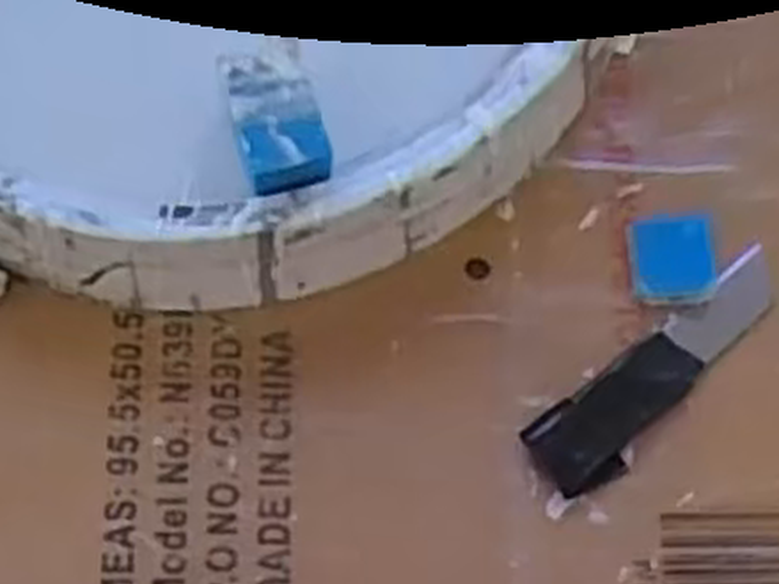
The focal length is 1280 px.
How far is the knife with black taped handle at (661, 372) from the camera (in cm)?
39.7
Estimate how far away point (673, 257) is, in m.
0.403
